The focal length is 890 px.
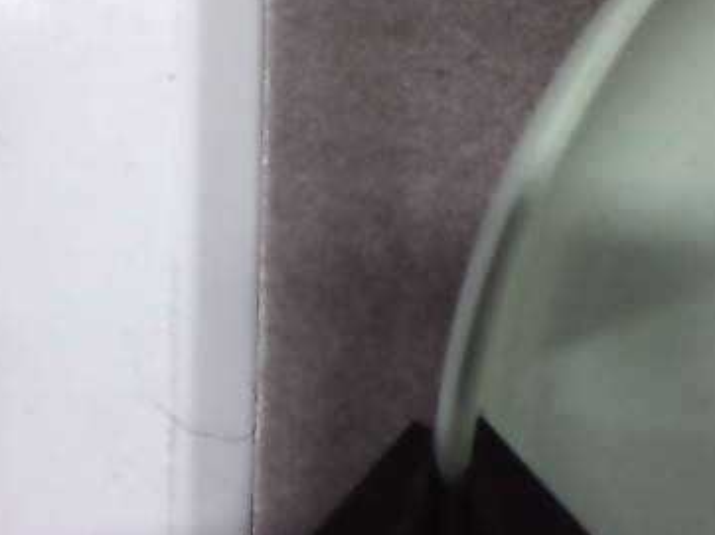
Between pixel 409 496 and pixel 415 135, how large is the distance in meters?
0.111

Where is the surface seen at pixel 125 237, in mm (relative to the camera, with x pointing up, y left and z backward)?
(6, 48, -192)

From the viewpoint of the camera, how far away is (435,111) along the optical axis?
0.195 meters

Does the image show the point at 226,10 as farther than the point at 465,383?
Yes

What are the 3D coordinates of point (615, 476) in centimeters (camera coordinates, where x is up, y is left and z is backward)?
(-3.2, -3.9, -13.4)

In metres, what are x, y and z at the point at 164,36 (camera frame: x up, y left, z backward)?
(0.048, 0.039, -0.186)

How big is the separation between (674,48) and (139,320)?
126 mm

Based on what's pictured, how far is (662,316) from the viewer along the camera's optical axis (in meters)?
0.128

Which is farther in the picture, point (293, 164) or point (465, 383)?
point (293, 164)

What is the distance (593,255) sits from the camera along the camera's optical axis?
12.1cm

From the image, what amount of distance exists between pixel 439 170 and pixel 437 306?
0.102 ft

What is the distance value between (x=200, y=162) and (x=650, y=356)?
0.104 metres

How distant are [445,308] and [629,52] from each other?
0.328ft

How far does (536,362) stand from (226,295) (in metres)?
0.091

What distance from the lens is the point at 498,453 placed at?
0.108 metres

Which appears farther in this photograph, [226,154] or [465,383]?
[226,154]

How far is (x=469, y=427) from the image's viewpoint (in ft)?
0.354

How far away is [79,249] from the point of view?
0.191m

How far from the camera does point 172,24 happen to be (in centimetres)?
18.6

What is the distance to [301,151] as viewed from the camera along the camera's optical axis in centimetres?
19.3

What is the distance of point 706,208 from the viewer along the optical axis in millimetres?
124
